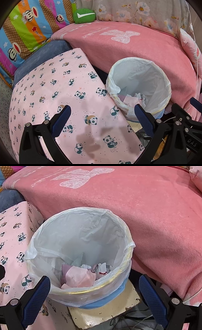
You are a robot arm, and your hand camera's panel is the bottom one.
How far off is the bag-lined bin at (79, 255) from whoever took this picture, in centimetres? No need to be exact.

Close to 45 centimetres.

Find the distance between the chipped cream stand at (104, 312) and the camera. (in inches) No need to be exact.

Around 15 inches.

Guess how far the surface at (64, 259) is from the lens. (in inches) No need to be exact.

Maybe 16 inches.

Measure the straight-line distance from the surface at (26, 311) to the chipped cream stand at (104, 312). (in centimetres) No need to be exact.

About 37 centimetres.

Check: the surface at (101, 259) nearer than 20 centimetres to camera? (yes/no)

No

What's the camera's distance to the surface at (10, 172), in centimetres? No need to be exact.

Around 71 centimetres.

